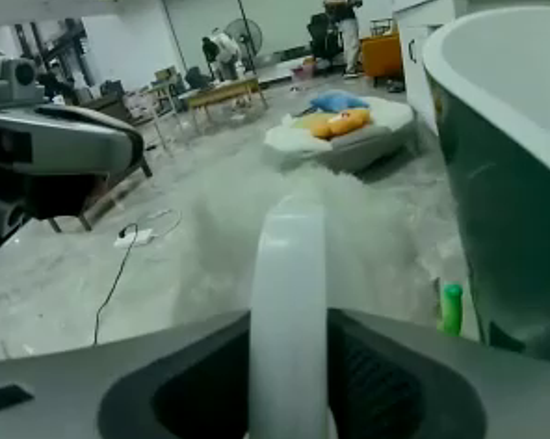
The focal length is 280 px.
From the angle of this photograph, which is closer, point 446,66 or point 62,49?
point 446,66

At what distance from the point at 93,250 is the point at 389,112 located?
5.987 ft

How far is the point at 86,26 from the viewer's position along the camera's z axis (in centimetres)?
471.0

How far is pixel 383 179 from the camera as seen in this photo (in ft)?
4.178

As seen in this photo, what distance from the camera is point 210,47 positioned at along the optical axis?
3296 millimetres

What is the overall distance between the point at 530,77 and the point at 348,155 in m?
0.873

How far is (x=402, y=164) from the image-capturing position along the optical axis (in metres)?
1.323

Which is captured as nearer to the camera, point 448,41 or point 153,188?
point 448,41

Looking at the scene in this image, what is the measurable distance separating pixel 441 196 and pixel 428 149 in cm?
46.5

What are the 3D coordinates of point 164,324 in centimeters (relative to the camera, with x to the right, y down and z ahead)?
(-37.3, 36.2, 93.3)

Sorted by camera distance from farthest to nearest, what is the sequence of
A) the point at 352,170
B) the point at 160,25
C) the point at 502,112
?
the point at 160,25
the point at 352,170
the point at 502,112

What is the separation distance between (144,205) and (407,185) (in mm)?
1610

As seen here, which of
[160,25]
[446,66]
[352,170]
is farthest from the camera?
[160,25]

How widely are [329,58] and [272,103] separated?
1.927m

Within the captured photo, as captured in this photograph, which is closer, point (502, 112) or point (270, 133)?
point (502, 112)

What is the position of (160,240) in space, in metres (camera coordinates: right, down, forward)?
(-0.569, 0.117, 1.386)

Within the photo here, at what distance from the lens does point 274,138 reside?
4.683 feet

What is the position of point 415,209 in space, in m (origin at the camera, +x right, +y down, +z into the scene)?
(0.548, -0.026, 1.026)

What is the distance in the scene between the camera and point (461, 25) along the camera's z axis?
375 millimetres

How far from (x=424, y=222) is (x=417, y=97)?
0.835 m

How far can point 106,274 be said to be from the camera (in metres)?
1.269

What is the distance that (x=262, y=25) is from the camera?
436.0cm

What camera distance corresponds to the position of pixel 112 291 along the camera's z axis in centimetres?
115.2
